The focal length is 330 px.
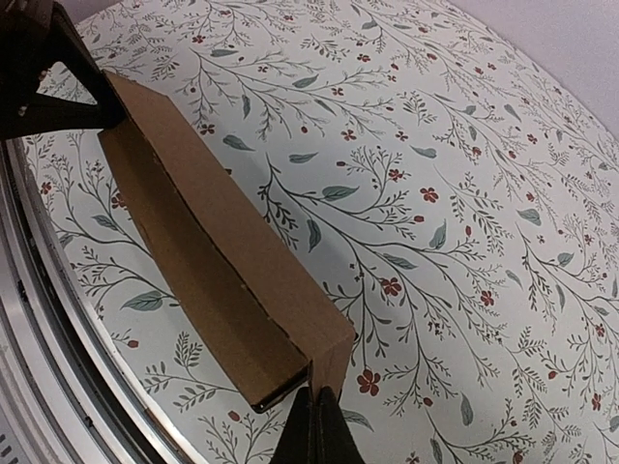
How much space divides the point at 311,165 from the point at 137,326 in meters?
0.192

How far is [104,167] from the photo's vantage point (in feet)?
0.854

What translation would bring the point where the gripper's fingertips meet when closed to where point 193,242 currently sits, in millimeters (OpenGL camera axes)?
(-51, 48, -40)

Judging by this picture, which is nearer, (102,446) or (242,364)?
(242,364)

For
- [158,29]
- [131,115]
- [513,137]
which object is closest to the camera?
[131,115]

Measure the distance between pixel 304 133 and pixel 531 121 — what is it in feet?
1.028

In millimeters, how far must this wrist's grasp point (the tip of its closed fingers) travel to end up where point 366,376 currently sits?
135

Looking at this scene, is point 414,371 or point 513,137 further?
point 513,137

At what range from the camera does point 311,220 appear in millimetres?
260

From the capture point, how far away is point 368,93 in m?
0.332

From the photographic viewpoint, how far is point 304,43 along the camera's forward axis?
36.2cm

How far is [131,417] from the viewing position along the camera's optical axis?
18.8cm

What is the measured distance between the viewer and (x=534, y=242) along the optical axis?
27.6cm

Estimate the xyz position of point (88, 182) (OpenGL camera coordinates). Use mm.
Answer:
(-203, 44, -253)

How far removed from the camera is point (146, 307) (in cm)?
21.6

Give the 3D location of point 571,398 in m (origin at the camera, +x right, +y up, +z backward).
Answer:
(0.241, -0.156, -0.211)

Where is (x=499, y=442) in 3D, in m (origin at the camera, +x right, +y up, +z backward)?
(0.150, -0.169, -0.195)

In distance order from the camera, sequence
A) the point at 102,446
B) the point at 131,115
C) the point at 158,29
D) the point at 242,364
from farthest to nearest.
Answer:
the point at 158,29 → the point at 102,446 → the point at 131,115 → the point at 242,364

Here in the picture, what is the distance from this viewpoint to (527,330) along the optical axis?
23.7 cm

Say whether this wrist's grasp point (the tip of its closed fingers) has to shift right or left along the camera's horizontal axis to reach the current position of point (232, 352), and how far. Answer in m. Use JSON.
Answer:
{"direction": "left", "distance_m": 0.031}

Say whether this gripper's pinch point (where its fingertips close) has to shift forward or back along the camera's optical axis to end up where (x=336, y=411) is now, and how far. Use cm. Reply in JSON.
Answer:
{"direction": "back", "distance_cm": 1.7}

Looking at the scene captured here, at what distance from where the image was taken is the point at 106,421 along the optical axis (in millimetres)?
176

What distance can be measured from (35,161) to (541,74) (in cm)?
72.7

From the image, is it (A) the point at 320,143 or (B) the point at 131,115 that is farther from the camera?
(A) the point at 320,143

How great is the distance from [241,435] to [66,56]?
24.0cm

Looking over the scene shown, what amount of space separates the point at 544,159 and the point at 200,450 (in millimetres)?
455

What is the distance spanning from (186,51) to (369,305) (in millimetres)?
348
